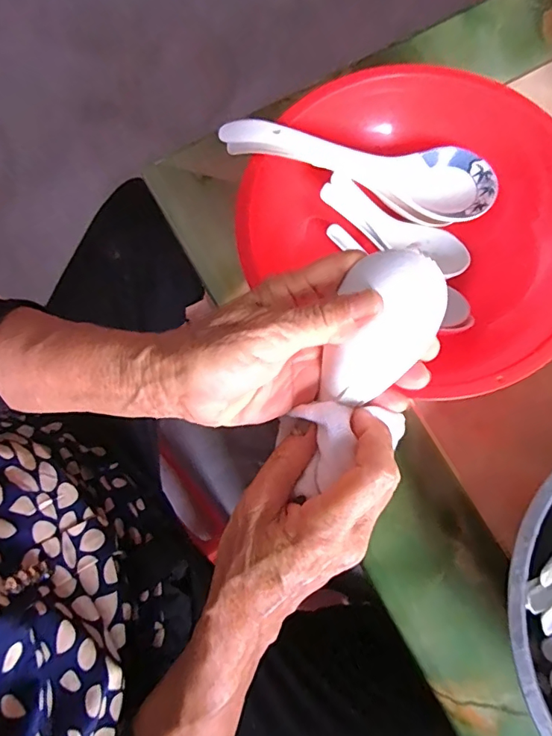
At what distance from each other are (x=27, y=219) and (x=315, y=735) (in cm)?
172.4

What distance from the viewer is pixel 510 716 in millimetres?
333

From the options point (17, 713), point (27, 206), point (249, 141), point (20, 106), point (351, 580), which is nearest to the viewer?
point (17, 713)

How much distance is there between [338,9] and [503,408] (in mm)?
1132

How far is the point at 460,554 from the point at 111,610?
0.837ft

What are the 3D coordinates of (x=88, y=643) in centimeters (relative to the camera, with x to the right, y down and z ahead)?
(-11.0, 16.2, 28.2)

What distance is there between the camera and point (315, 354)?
0.831 ft

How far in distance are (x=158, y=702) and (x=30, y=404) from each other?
0.636ft

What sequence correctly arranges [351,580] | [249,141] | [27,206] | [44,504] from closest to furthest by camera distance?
[44,504] → [249,141] → [351,580] → [27,206]

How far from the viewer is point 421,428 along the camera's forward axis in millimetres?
369

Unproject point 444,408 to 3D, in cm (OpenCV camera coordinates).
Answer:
(13.3, 3.2, 37.7)

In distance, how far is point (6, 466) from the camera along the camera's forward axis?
0.30 metres

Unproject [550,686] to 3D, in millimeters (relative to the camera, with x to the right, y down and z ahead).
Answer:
(184, 212, 320)

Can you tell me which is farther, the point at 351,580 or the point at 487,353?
the point at 351,580

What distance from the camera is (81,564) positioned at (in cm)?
32.2

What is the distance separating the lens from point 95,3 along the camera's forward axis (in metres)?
1.21

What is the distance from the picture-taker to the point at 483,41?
1.526 feet

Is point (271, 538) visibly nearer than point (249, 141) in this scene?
Yes

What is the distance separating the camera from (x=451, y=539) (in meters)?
0.36

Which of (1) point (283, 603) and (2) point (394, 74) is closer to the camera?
(1) point (283, 603)

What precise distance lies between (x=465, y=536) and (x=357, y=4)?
1.23 metres

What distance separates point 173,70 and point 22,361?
1.21 metres

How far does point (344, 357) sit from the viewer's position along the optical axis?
233mm
